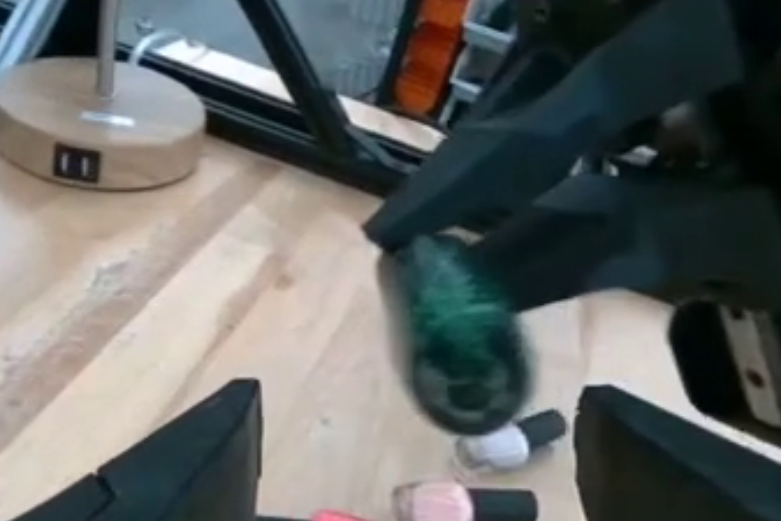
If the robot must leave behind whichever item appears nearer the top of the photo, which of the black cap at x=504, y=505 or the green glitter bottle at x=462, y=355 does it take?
the black cap
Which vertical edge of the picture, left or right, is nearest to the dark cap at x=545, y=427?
right
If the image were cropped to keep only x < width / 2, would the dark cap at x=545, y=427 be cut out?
yes
